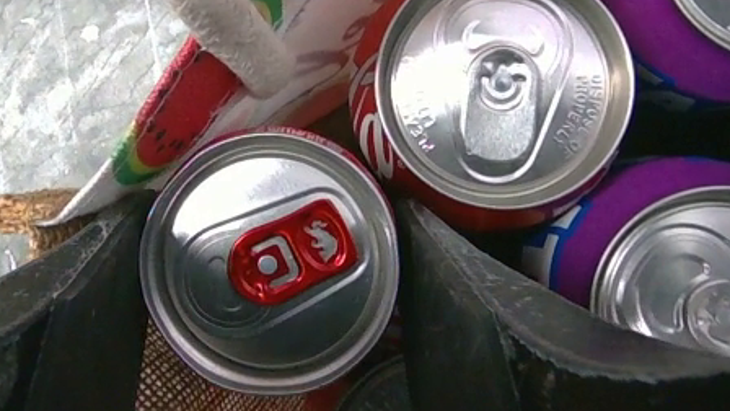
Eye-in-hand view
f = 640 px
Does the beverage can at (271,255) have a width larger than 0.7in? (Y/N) Y.
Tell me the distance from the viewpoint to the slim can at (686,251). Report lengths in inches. The slim can at (686,251) sits 5.2in from the camera.
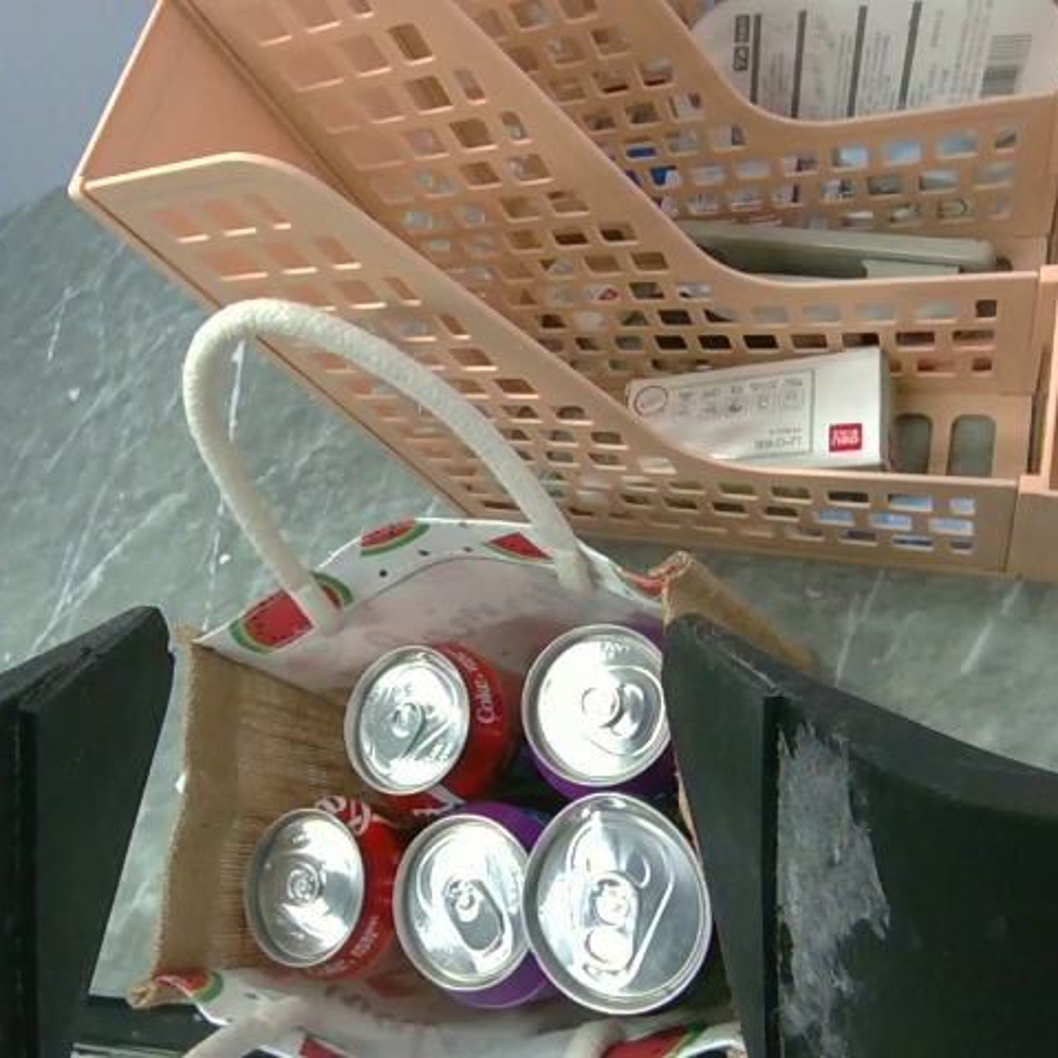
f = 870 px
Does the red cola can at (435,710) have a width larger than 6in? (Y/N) N.
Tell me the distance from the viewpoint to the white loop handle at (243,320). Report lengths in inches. The white loop handle at (243,320) sits 9.2in from the camera.
